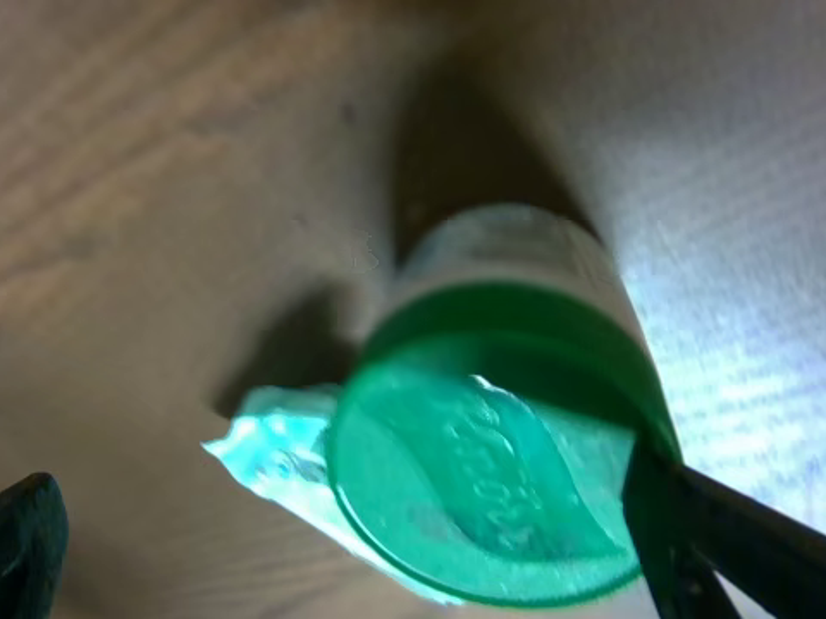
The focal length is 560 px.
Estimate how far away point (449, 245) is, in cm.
14.7
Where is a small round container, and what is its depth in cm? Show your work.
Pixel: (499, 406)
Edge pixels: (365, 349), (628, 456)
Span in pixels = sqrt((628 - 365)**2 + (456 - 349)**2) = 284 px
Actual span ~ 4.9 cm
Distance = focal length * actual span / span in pixels = 560 * 4.9 / 284 = 9.7 cm
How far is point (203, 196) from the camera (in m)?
0.193
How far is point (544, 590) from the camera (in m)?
0.105
